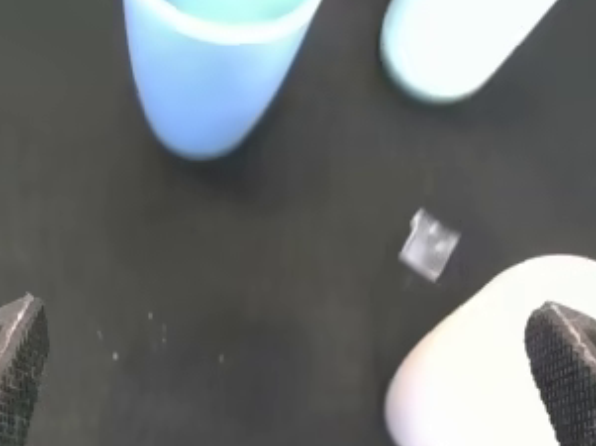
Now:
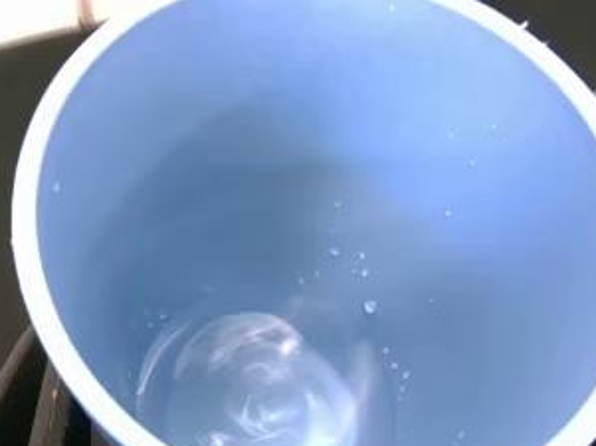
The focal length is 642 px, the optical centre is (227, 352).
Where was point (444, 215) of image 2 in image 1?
out of view
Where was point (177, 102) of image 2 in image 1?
out of view
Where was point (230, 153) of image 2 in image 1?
out of view
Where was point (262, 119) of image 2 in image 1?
out of view
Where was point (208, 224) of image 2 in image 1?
out of view
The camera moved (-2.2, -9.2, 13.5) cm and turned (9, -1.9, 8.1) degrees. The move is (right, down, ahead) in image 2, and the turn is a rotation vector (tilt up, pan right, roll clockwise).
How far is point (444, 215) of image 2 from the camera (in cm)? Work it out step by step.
In image 1: out of view, so can't triangulate
Estimated depth ≈ 11.8 cm
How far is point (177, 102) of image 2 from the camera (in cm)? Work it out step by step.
In image 1: out of view, so can't triangulate
Estimated depth ≈ 10.6 cm
